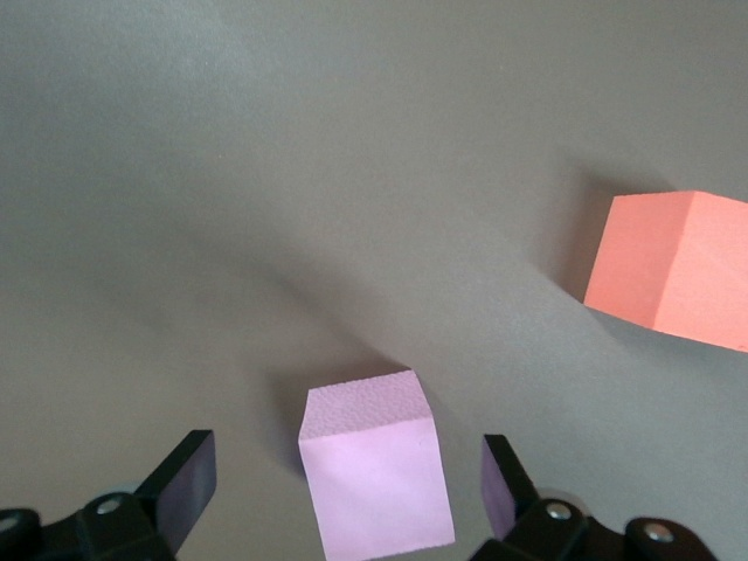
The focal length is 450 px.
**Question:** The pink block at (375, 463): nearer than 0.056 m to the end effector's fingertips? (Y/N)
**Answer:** Y.

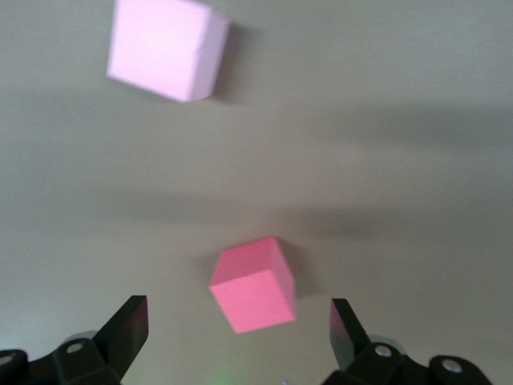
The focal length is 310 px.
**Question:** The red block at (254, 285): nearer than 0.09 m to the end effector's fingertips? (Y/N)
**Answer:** N.

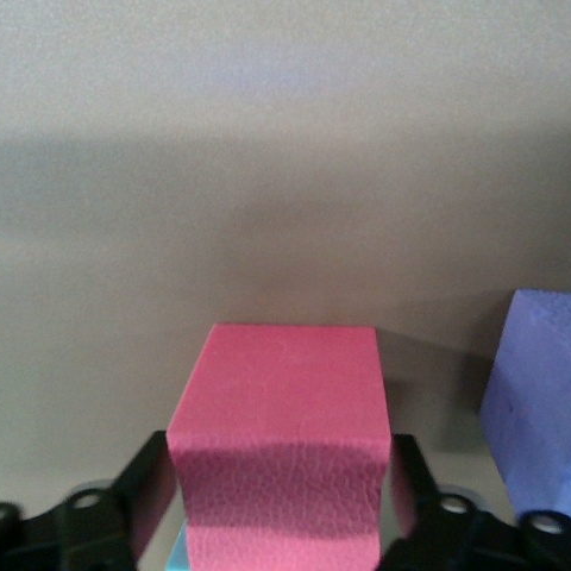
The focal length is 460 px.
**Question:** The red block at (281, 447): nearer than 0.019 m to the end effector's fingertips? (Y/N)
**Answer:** N.

